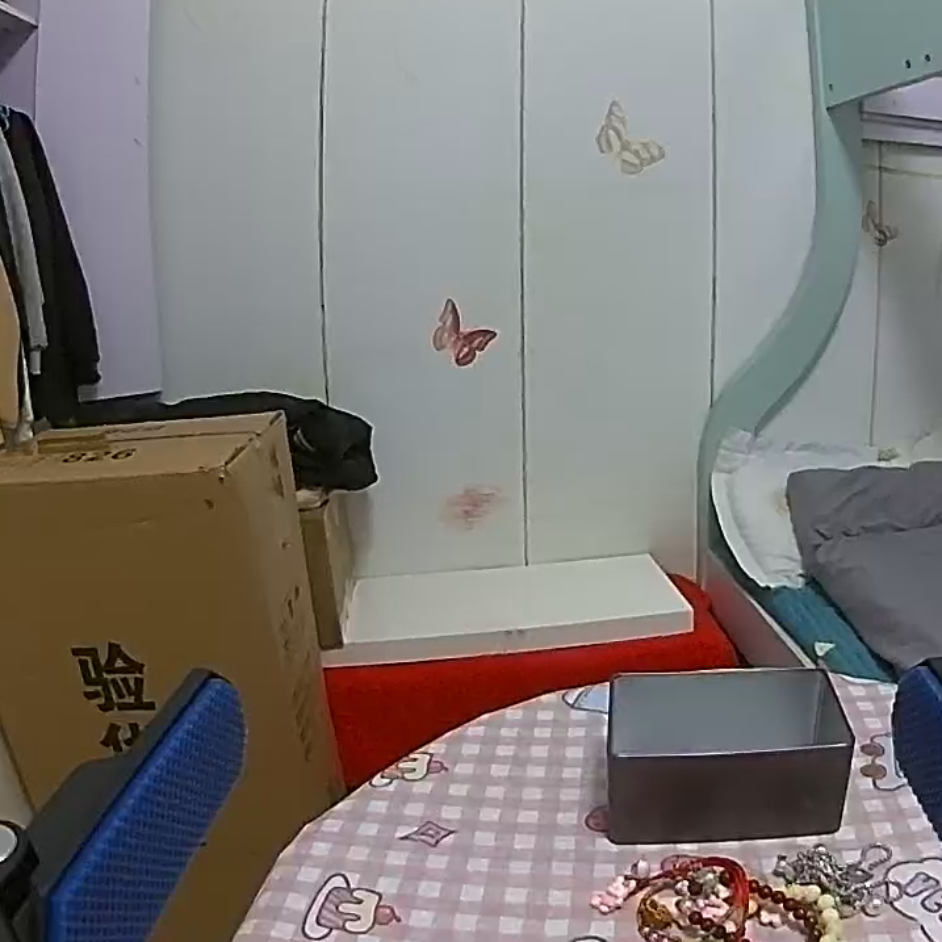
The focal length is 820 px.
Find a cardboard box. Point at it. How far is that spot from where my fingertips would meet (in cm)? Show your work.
Where the fingertips would meet: pixel (569, 654), depth ≈ 13.1 cm
Cardboard box: pixel (327, 548), depth ≈ 130.4 cm
Ahead = object depth - fingertip depth = 130.4 - 13.1 = 117.3 cm
Right of the fingertips ≈ -40.4 cm
Down from the fingertips ≈ 14.1 cm
Distance = sqrt(ahead^2 + right^2 + down^2) = sqrt(117.3^2 + (-40.4)^2 + 14.1^2) = 124.9 cm
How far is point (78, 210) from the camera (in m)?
1.30
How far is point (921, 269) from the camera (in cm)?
170.4
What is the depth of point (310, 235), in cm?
148.8
